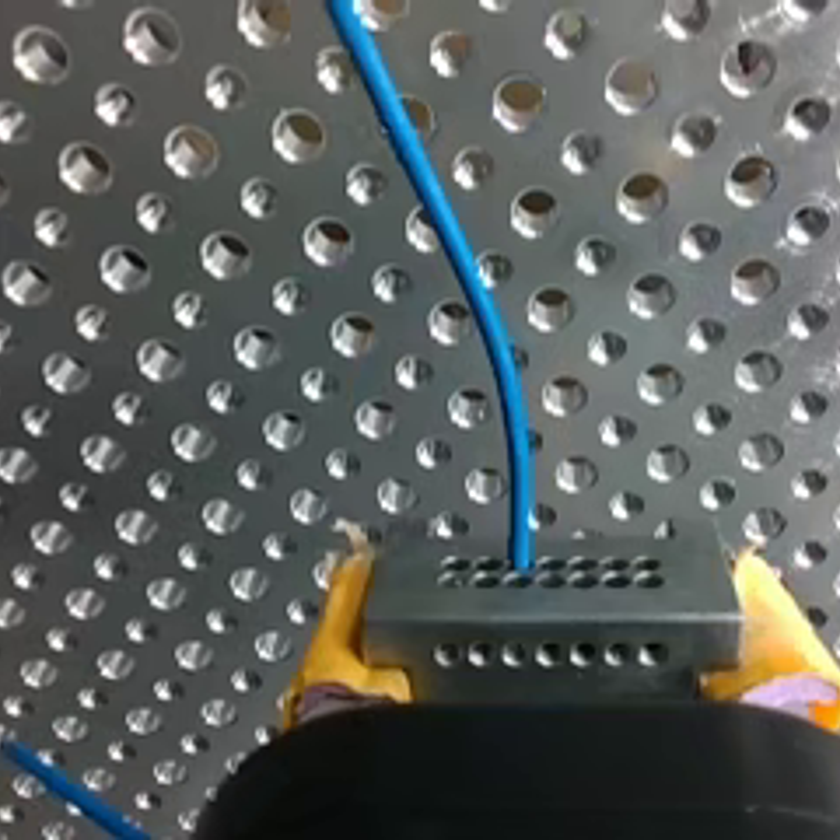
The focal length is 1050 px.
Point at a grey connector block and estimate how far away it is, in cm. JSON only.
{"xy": [603, 628], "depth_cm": 11.5}
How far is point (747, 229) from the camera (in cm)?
20.0
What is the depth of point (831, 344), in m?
0.214
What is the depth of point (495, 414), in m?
0.223
